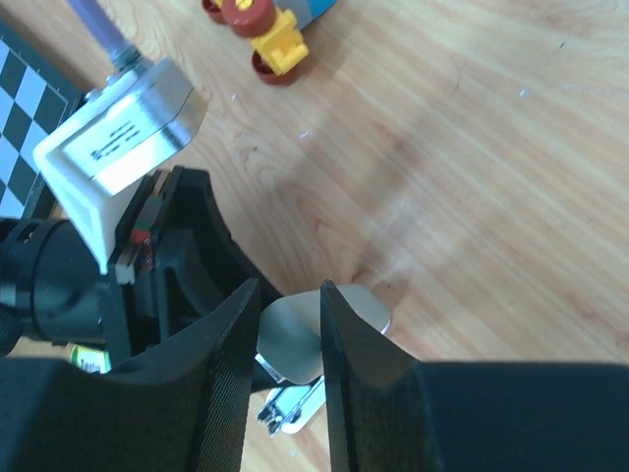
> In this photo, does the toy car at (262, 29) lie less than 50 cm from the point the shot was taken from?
yep
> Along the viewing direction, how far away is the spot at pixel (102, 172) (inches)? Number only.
5.6
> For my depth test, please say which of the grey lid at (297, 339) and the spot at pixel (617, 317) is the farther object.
spot at pixel (617, 317)
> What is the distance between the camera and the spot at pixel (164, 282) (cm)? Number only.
16.1
